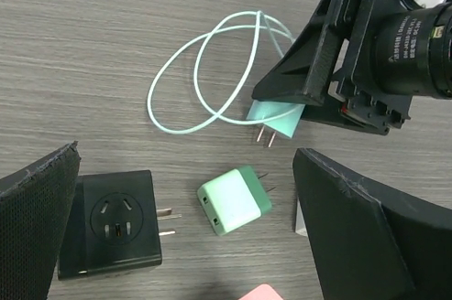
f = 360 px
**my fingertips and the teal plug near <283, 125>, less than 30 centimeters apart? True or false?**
true

